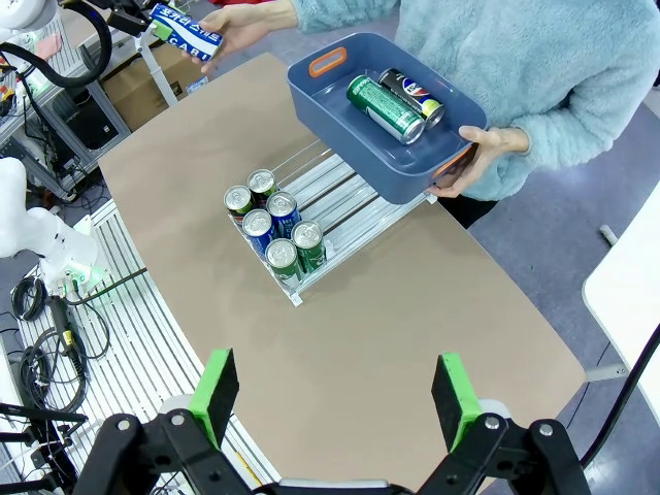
The surface at (535,311) is less than 1 metre from camera, true?
A) No
B) Yes

B

Is the surface at (250,443) in front of the surface at (166,145), as seen from the camera?
A) No
B) Yes

B

Give me the range from the camera to the surface at (117,222).
A) 0.486 metres
B) 0.963 metres

B

Figure out whether the surface at (269,377) or the surface at (140,141) is nearer the camera.
A) the surface at (140,141)
B) the surface at (269,377)

B

In this picture, how far from the camera is the surface at (288,186)?
A) 0.186 metres
B) 0.387 metres
C) 0.805 metres

C

Please compute the straight-line distance between the surface at (117,222) and the surface at (166,145).
A) 0.162 metres
B) 0.284 metres
C) 0.496 metres
D) 0.867 metres

B

